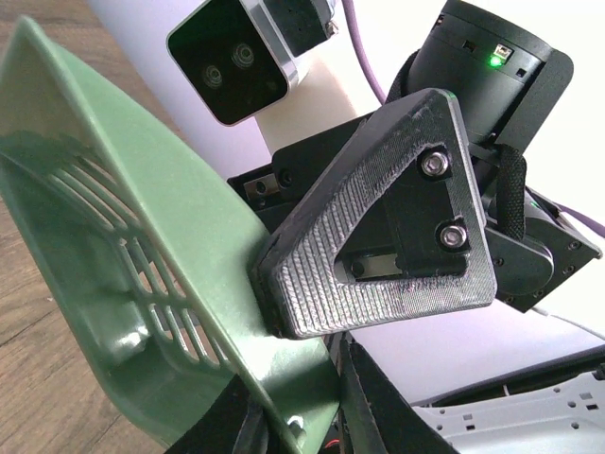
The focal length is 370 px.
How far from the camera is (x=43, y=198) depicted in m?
0.107

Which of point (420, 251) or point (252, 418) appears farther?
point (420, 251)

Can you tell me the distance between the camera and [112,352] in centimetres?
11.6

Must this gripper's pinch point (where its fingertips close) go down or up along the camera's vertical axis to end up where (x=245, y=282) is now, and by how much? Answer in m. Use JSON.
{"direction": "up", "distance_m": 0.026}

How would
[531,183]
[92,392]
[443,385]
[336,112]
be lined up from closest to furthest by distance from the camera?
1. [336,112]
2. [92,392]
3. [531,183]
4. [443,385]

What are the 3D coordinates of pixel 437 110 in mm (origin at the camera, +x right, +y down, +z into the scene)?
(36, -33, 100)

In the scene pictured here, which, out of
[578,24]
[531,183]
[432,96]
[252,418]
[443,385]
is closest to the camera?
[252,418]

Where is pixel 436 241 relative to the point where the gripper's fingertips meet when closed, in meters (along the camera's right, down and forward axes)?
(0.038, -0.031, 0.014)

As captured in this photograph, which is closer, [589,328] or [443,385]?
[589,328]

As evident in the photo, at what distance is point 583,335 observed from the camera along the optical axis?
2.073ft

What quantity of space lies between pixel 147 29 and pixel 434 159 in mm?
662

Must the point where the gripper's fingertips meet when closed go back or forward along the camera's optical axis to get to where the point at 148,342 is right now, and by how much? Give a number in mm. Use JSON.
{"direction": "forward", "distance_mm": 30}

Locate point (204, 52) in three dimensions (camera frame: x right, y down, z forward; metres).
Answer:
(-0.040, -0.070, 0.144)

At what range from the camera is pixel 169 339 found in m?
0.124

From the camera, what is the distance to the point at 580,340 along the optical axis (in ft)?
2.085

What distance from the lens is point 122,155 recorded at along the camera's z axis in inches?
2.03

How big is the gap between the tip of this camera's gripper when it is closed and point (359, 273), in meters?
0.066

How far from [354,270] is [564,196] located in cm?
53.2

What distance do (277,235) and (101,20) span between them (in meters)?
0.735

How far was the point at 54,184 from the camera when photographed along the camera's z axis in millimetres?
106

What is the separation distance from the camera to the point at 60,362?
296 millimetres

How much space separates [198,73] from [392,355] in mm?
701

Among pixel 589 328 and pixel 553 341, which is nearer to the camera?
pixel 589 328

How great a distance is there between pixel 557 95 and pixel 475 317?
570mm

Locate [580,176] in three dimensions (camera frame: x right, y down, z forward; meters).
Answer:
(0.393, -0.077, 0.524)

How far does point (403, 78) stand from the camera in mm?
192

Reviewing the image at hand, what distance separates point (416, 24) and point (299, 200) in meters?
0.485
